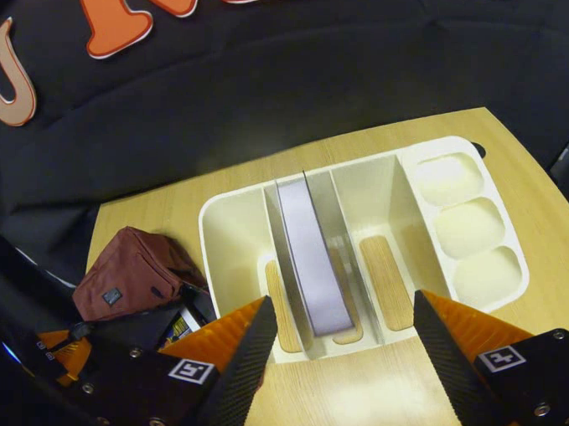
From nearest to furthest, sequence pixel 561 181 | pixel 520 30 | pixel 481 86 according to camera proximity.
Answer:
pixel 520 30
pixel 481 86
pixel 561 181

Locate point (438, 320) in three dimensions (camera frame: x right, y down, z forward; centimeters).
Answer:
(6.8, 6.0, 10.1)

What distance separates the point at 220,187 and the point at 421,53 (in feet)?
1.703

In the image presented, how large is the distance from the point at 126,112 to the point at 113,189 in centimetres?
25.2

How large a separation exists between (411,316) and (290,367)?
0.206 meters

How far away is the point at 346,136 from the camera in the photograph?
0.586 meters

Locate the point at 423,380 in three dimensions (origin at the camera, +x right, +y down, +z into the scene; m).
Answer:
(0.185, 0.290, 0.283)

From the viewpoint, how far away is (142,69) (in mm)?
300

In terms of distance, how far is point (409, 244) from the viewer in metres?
0.359

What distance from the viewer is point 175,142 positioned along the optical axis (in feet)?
1.575

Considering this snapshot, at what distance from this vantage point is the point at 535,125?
0.468 metres

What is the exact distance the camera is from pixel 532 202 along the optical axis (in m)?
0.349

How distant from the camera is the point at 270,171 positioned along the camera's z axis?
1.951 ft

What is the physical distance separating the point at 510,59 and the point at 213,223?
2.215 ft

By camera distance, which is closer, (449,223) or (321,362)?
(449,223)

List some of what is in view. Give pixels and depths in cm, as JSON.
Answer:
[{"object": "bookshelf", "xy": [238, 233], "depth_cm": 39.0}]

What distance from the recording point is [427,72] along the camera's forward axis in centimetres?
37.8

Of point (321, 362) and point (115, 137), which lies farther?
point (115, 137)
